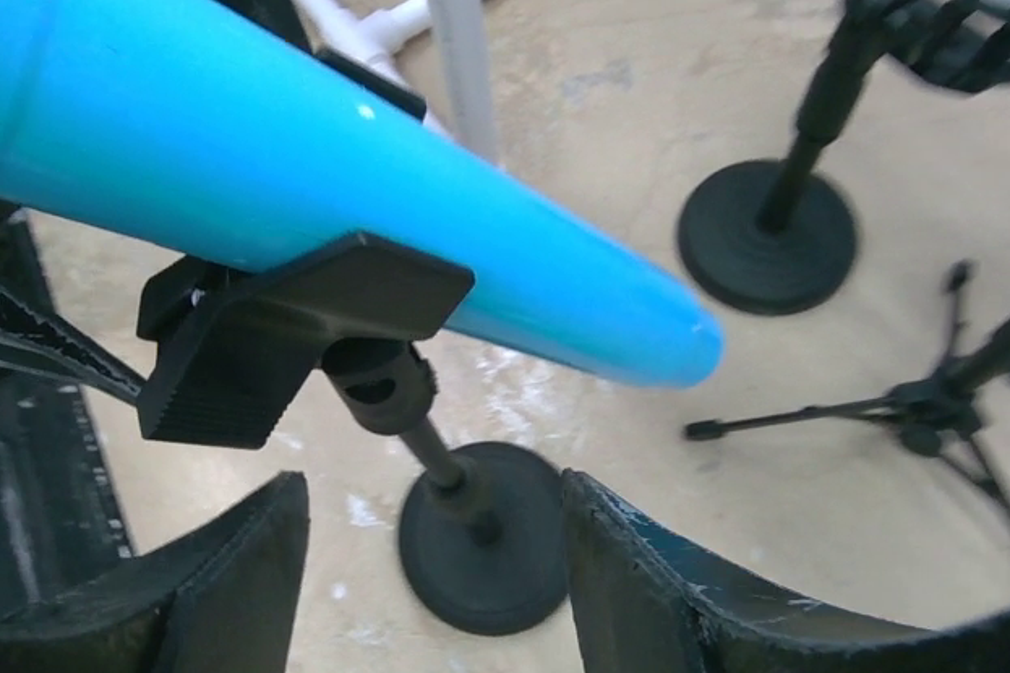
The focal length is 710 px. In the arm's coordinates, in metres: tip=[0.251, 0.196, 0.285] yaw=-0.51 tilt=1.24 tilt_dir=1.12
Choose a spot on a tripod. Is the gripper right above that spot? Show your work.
Tripod: pixel (926, 411)
Going straight down, the gripper lands at: (518, 606)
Error right in the image: about 0.206 m
Error up in the image: about 0.082 m
Image right, in the arm's axes = (cos(yaw), sin(yaw)) = (cos(-0.51), sin(-0.51)) = (0.873, -0.488)
Image up, in the arm's axes = (-sin(yaw), cos(yaw)) = (0.488, 0.873)
Move = error right * image right + error up * image up = 0.206 * (0.873, -0.488) + 0.082 * (0.488, 0.873) = (0.220, -0.029) m
Target = tip + move = (0.251, 0.196) + (0.220, -0.029) = (0.471, 0.167) m
Length of the move = sqrt(0.220^2 + (-0.029)^2) = 0.222 m
Lined up (within 0.02 m)? 0.222 >= 0.02, so no
